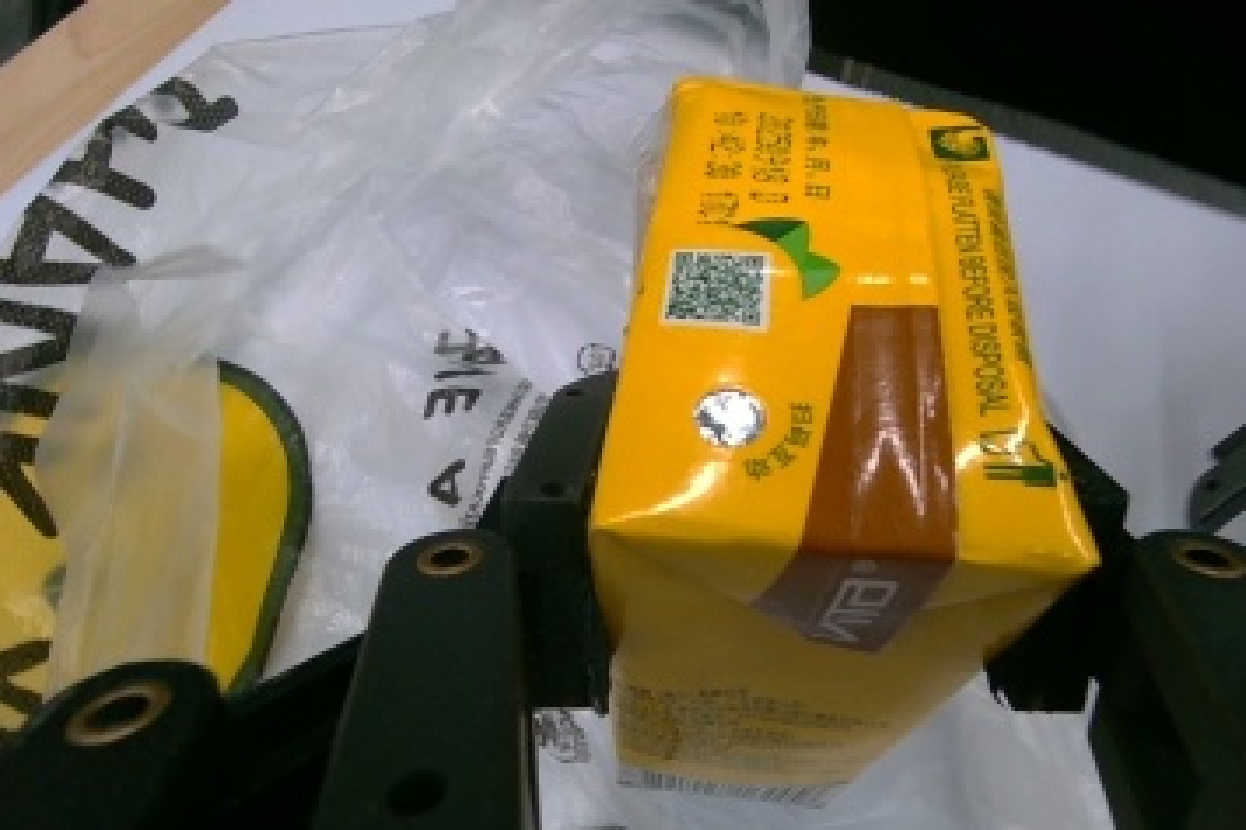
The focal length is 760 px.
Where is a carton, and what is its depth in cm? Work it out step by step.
Location: (817, 404)
Opposite edges: (612, 424), (1073, 485)
Apparent span = sqrt((1073 - 612)^2 + (485 - 424)^2) = 465 px
Physical span: about 4.4 cm
Depth = focal length * physical span / apparent span = 760 * 4.4 / 465 = 7.2 cm
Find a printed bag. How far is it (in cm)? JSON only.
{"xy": [309, 264], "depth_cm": 22.9}
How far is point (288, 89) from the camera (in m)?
0.21
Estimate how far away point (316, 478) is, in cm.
20.3
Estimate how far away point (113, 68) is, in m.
0.29
